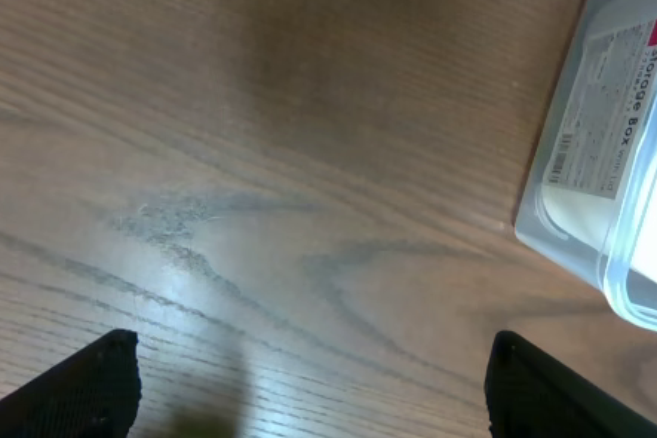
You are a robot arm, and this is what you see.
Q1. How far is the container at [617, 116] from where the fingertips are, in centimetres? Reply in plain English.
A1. It measures 17.9 cm.

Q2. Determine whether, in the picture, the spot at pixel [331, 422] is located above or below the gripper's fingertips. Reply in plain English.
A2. The spot at pixel [331, 422] appears below the gripper's fingertips in the picture.

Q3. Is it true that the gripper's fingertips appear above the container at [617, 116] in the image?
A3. No.

